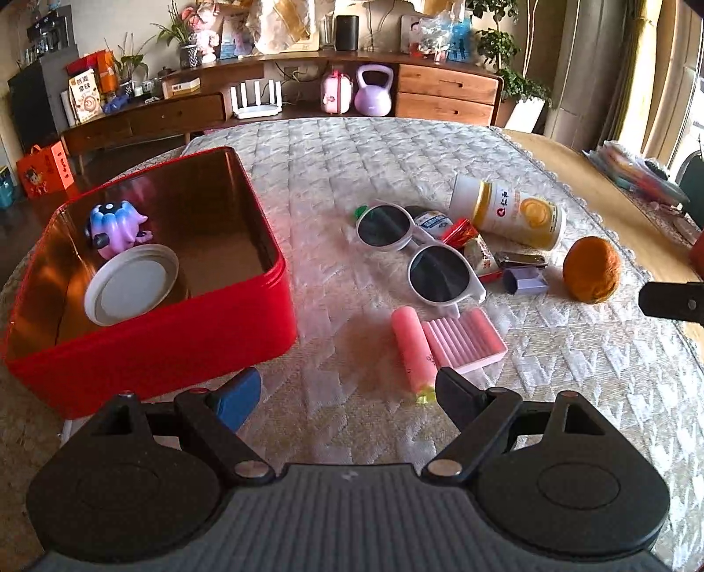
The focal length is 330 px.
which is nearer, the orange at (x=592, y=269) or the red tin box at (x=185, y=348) red tin box
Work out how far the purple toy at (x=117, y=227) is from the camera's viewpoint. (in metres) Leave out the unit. 0.207
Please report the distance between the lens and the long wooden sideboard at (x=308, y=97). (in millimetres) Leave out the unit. 1608
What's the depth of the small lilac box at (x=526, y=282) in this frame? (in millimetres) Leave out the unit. 220
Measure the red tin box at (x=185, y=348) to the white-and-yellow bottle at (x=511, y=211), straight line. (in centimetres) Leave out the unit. 25.7
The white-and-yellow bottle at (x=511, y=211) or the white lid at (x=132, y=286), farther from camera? white-and-yellow bottle
